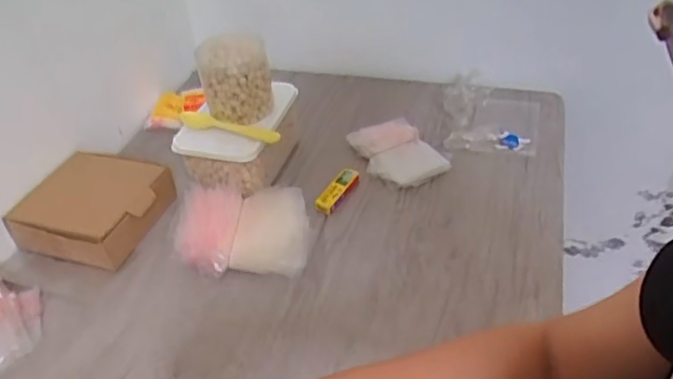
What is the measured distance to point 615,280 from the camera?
1344 millimetres

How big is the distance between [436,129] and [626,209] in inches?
20.57

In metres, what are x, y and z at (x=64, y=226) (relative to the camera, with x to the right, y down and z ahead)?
(-0.347, 0.047, 0.739)

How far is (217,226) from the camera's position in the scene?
0.752 metres

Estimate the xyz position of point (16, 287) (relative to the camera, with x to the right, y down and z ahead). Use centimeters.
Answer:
(-41.4, 12.7, 74.9)

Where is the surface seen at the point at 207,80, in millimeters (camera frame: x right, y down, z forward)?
(-182, -154, 815)

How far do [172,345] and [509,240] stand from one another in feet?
1.502

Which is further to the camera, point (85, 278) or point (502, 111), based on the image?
point (502, 111)

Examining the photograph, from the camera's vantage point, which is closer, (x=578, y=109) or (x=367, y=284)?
(x=367, y=284)

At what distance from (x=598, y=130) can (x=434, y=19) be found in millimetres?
446

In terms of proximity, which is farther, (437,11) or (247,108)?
(437,11)

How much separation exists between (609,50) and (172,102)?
0.800 meters

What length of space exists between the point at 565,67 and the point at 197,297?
777mm

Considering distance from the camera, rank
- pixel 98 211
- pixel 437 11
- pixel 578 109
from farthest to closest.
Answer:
pixel 578 109 > pixel 437 11 > pixel 98 211

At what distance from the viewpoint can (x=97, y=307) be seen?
731 mm

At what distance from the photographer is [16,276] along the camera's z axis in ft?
2.486

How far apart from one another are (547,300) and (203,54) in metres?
0.566

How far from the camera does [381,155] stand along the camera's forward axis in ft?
3.045

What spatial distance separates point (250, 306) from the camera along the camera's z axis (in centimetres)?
70.8

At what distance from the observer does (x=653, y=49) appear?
41.01 inches

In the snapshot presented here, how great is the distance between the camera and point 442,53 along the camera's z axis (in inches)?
40.79

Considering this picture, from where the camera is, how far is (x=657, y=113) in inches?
43.64

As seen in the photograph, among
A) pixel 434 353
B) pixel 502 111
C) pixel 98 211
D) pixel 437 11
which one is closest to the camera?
pixel 434 353
